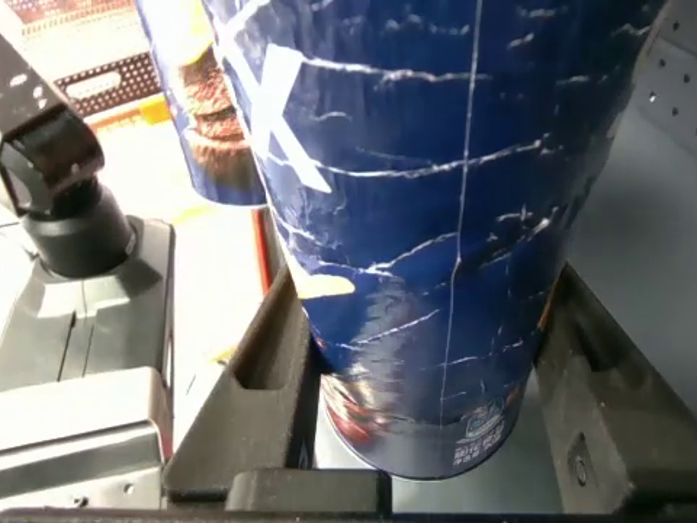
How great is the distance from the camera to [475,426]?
103mm

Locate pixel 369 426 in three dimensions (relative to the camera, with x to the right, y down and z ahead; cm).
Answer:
(0.5, 3.7, 10.5)

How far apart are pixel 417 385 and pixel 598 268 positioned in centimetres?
21.2

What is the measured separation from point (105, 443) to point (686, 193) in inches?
18.02

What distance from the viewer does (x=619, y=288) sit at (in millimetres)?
245

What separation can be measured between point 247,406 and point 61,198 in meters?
0.428

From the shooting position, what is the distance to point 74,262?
1.549ft

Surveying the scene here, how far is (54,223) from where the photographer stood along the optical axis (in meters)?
0.447

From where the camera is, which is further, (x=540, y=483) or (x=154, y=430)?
(x=154, y=430)

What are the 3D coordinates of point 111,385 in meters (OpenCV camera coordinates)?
(-0.197, 0.104, 0.414)

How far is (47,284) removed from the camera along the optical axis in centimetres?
48.2

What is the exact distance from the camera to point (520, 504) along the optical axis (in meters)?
0.192

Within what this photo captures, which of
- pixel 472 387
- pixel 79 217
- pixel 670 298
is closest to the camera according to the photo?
pixel 472 387

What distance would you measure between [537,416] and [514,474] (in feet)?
0.097

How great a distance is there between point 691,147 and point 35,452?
52.8 centimetres

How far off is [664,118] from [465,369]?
1.078ft

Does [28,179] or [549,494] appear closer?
[549,494]

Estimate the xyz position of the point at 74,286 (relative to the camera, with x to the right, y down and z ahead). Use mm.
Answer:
(-261, 24, 480)

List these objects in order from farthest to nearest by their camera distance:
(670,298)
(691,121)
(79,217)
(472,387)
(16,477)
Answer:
(79,217) > (16,477) > (691,121) > (670,298) > (472,387)

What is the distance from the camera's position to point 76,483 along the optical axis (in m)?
0.385

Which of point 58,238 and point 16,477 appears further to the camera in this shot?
point 58,238

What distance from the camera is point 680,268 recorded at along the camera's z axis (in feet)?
0.804

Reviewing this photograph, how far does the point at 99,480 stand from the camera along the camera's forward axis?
38.8cm
